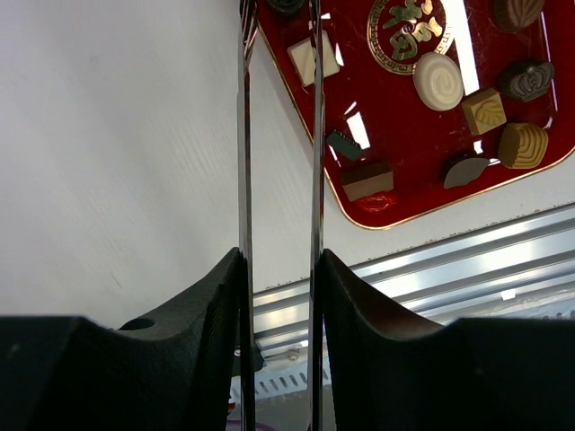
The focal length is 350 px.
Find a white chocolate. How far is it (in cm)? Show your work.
Position in the image: (437, 80)
Edge pixels: (438, 54), (438, 110)
Apparent size = 110 - 54 = 56 px
Real size: about 3.4 cm
Depth = focal length * real size / apparent size = 350 * 3.4 / 56 = 21.2 cm
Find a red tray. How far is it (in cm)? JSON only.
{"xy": [416, 138], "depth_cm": 24.6}
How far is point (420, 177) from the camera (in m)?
0.259
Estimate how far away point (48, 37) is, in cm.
23.4
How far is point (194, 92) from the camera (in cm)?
24.4
